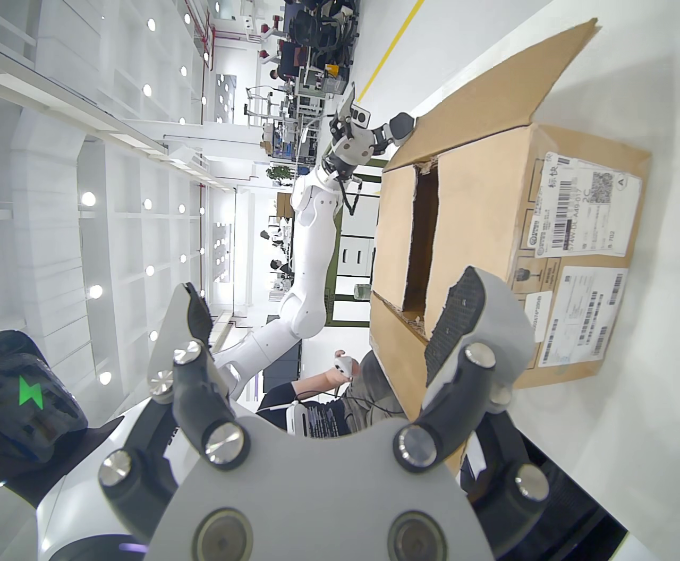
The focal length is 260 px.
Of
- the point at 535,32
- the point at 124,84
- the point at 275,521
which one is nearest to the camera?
the point at 275,521

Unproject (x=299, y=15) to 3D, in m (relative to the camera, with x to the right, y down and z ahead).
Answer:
(-0.388, -3.568, 3.269)

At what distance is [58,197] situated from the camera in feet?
10.823

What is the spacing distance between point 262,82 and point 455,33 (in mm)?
5713

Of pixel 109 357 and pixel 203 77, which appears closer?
pixel 109 357

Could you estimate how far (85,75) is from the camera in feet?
10.217

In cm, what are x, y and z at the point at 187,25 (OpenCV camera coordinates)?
(-301.7, -534.0, 500.8)

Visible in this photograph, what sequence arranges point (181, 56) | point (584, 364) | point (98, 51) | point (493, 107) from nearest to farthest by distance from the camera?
1. point (493, 107)
2. point (584, 364)
3. point (98, 51)
4. point (181, 56)

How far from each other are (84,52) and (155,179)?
2408 millimetres

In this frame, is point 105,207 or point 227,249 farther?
point 227,249

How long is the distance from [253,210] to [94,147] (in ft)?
10.960

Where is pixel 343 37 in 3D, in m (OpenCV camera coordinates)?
(0.229, -3.368, 3.418)

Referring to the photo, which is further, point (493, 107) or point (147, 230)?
point (147, 230)

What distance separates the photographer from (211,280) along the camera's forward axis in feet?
22.988

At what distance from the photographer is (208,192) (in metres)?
6.993

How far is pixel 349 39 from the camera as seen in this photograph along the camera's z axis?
339.0 cm

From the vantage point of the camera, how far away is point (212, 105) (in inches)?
238.61

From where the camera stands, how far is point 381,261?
46.5 cm

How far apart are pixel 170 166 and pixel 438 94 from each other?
21.755 feet

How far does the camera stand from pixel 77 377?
3.753 metres

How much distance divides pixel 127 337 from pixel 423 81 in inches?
234.13

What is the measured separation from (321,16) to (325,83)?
832mm

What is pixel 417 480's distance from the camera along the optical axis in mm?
49
